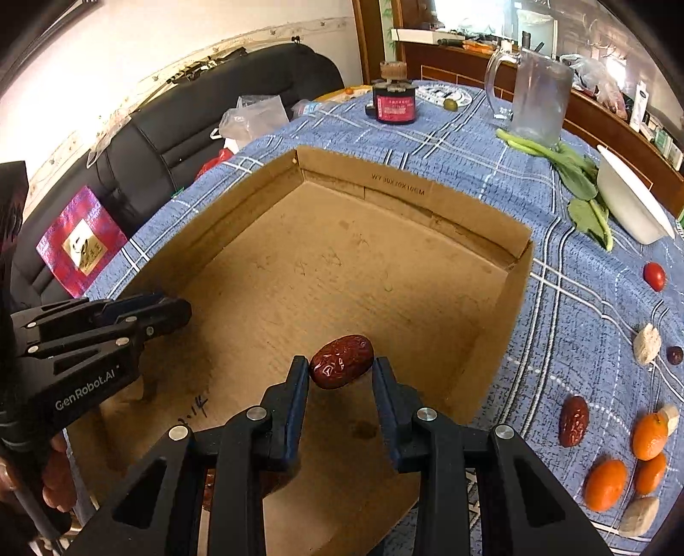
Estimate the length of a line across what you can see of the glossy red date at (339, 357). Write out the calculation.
Real size: about 2.2 cm
Edge pixels: (331, 341), (352, 383)
Apparent size = sqrt((352 - 331)^2 + (383 - 341)^2) = 47 px
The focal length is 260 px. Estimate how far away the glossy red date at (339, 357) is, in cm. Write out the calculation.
Distance from the camera = focal length * real size / apparent size = 260 * 2.2 / 47 = 12.2 cm
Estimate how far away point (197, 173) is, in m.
0.799
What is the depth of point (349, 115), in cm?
30.3
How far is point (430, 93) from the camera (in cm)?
34.4
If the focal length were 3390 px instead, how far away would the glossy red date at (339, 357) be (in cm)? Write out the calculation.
Distance from the camera = focal length * real size / apparent size = 3390 * 2.2 / 47 = 158.7 cm
